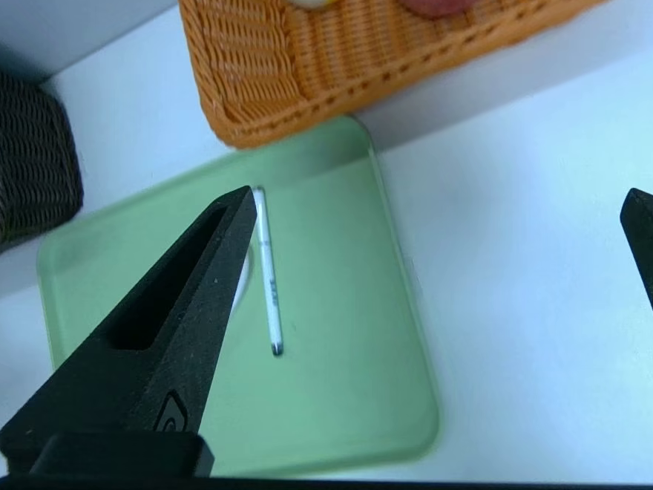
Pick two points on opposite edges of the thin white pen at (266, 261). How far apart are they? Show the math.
Physical size: about 13.9 cm
Endpoints: (258, 187), (278, 355)
Apparent size = sqrt((278 - 258)^2 + (355 - 187)^2) = 169 px
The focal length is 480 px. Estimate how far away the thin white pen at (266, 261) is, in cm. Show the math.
Distance from the camera = focal length * physical size / apparent size = 480 * 13.9 / 169 = 39.5 cm
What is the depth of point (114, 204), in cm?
45.6
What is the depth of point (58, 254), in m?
0.487
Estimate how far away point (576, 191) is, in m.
0.323
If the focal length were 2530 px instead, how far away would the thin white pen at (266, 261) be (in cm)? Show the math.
Distance from the camera = focal length * physical size / apparent size = 2530 * 13.9 / 169 = 208.1 cm
